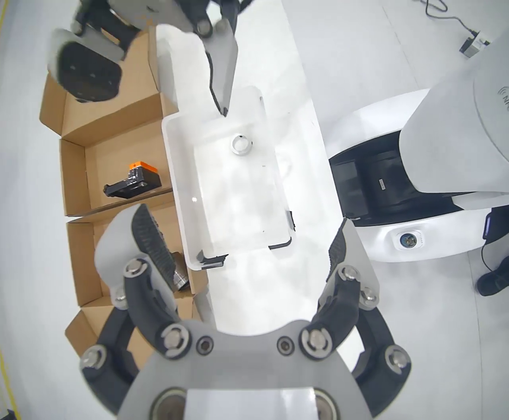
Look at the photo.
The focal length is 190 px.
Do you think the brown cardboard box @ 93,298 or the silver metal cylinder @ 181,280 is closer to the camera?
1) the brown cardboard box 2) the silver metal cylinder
2
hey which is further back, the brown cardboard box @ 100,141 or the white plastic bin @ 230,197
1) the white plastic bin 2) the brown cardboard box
2
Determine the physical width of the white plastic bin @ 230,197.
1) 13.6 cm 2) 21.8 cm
2
